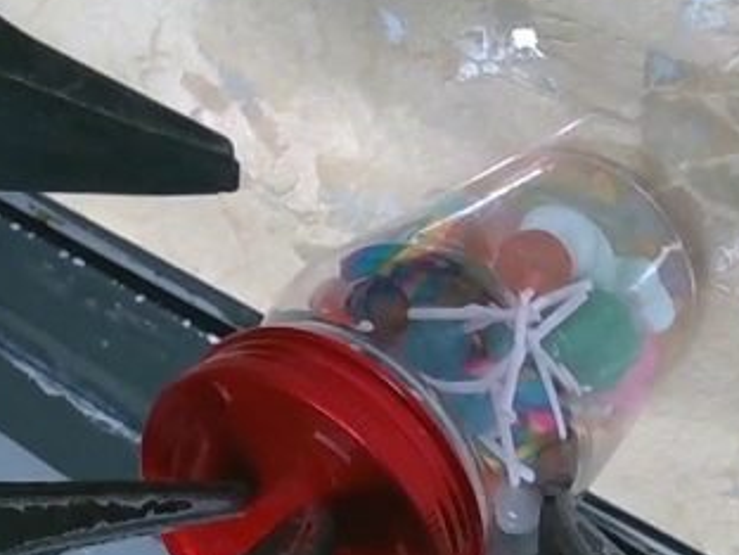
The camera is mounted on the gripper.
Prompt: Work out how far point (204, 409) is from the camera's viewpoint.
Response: 15.5 cm

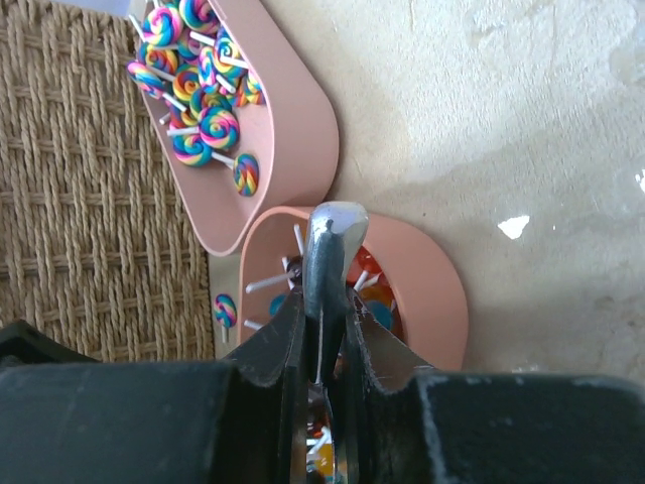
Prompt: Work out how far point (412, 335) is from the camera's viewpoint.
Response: 12.5 cm

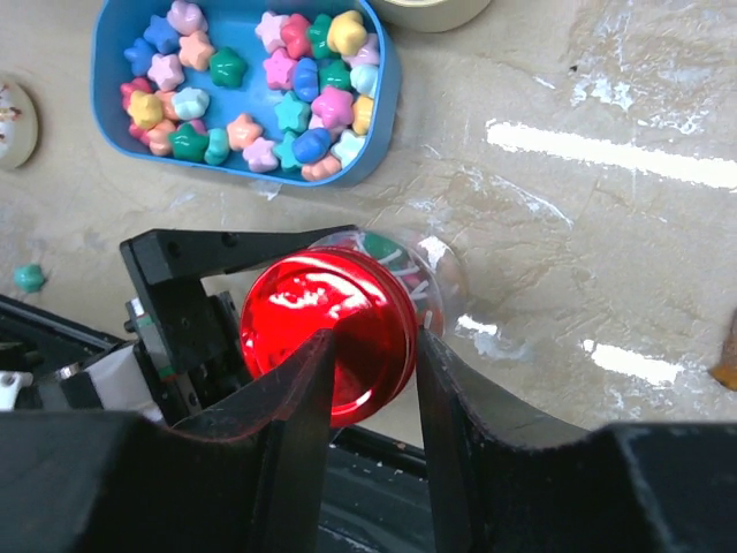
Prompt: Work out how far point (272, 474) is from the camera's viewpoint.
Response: 6.1 cm

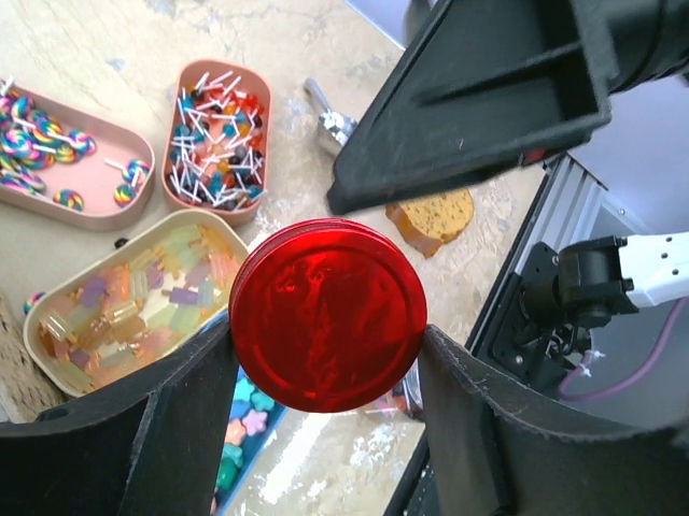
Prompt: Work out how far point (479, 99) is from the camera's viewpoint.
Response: 12.7 cm

